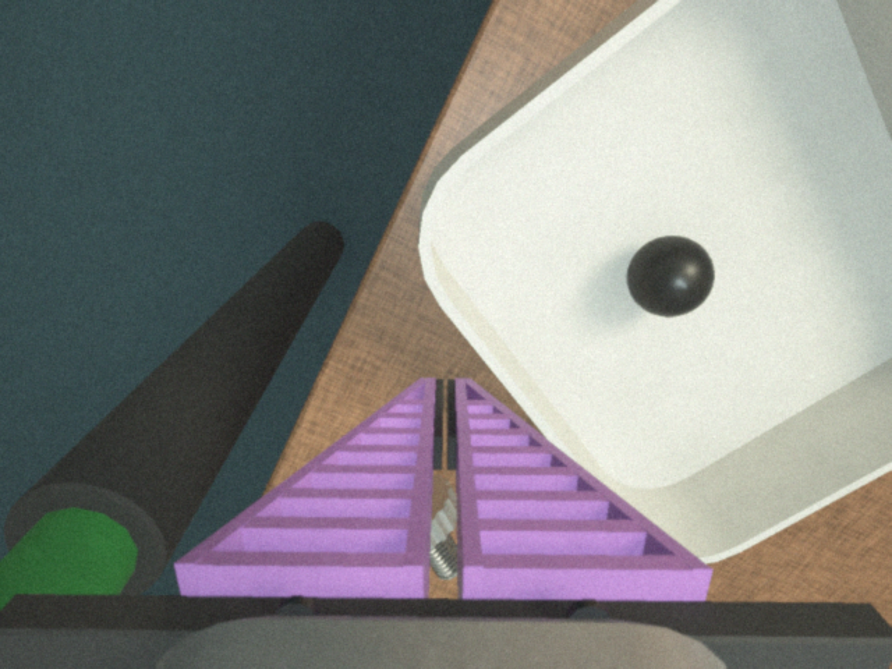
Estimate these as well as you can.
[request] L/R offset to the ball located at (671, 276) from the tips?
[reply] Right by 102 millimetres
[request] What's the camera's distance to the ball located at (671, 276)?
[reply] 244 millimetres
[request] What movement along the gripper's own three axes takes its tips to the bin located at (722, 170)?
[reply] Right by 135 millimetres, up by 44 millimetres, forward by 151 millimetres
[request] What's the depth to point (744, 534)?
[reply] 283 millimetres
